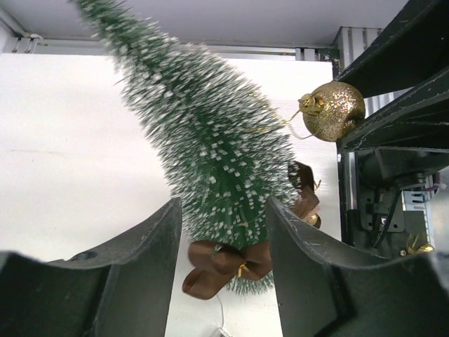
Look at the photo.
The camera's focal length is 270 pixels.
**Is the gold glitter ball seen at (332, 110) to the gripper's left or to its right? Format: JSON**
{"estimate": "right"}

**is it lined up with the tree within 1.4 centimeters or not
Format: JSON**
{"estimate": false}

**Estimate the distance from the fingertips to the bow seen at (217, 261). Report lengths in centimeters. Round it. Format: JSON**
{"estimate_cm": 5}

**Question for the scene: gripper goes 2 centimeters ahead in its facing direction — is the tree still beyond it? Format: JSON**
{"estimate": true}

